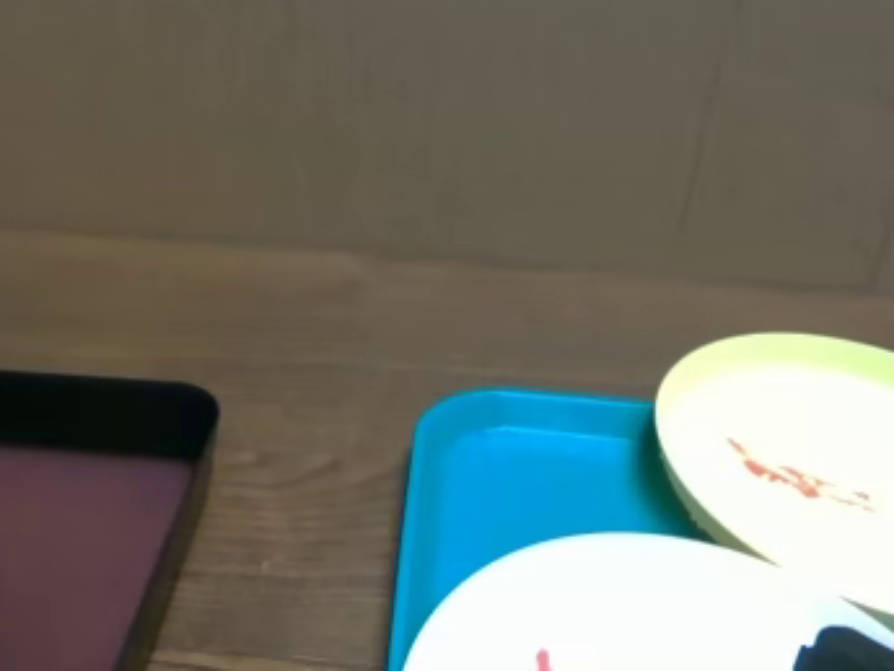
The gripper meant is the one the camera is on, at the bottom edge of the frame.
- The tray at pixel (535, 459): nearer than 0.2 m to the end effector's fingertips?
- No
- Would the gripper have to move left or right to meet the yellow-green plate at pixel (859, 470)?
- Right
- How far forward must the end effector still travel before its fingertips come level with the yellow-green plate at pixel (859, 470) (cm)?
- 26.7 cm
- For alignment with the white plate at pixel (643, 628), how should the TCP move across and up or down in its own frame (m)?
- Right: 0.096 m and down: 0.157 m
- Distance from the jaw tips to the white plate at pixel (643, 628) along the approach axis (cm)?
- 17.2 cm
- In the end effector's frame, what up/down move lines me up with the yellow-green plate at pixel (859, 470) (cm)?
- Down: 14.8 cm
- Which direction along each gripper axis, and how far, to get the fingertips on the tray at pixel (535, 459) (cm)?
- Right: 7.0 cm, down: 14.9 cm and forward: 27.9 cm
